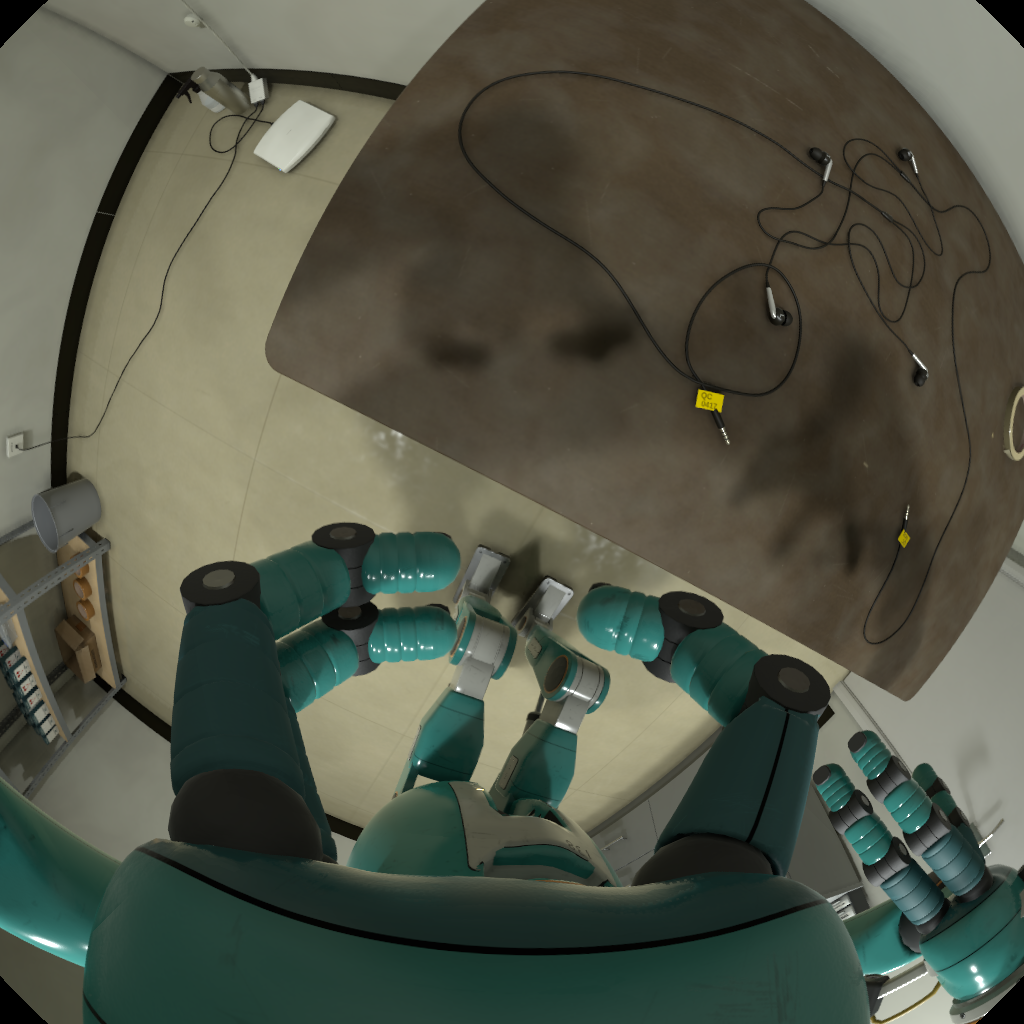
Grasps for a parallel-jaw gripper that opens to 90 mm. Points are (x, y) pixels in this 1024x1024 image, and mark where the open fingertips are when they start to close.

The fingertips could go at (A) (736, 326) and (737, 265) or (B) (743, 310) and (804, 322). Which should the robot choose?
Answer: B

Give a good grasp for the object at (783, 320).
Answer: [[748, 304], [799, 322]]

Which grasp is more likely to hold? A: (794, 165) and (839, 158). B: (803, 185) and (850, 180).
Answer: A

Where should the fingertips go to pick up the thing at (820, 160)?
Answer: [[796, 166], [839, 162]]

